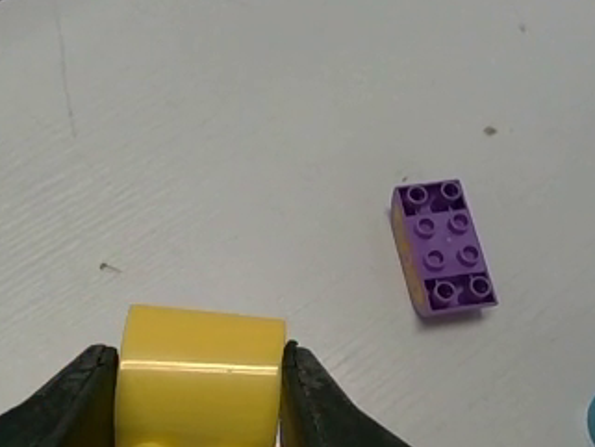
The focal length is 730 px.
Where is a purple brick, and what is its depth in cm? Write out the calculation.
Location: (438, 245)
Endpoints: (423, 184), (456, 311)
Size in pixels = √((456 − 423)² + (311 − 184)²) = 131 px
Actual size ≈ 6.0 cm
Depth = focal length × actual size ÷ size in pixels = 730 × 6.0 ÷ 131 = 33.4 cm
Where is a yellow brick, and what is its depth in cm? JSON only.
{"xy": [199, 373], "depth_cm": 13.8}
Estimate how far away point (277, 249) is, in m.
0.344
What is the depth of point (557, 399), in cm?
32.0
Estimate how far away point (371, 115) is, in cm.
37.5
